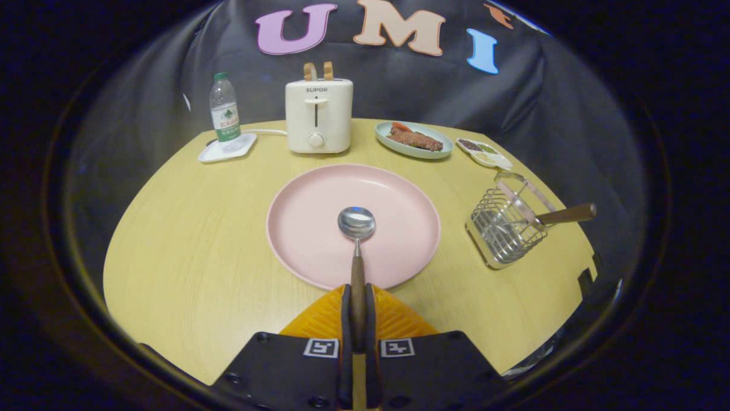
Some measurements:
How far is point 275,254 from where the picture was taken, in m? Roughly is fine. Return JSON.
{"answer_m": 0.17}
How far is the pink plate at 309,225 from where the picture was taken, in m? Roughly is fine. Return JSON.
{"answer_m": 0.23}
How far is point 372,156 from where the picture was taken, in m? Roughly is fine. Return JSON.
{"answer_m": 0.40}
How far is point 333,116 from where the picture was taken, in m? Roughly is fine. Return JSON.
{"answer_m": 0.31}
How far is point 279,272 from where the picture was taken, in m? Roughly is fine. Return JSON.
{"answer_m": 0.18}
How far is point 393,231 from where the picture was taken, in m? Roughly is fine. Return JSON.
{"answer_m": 0.24}
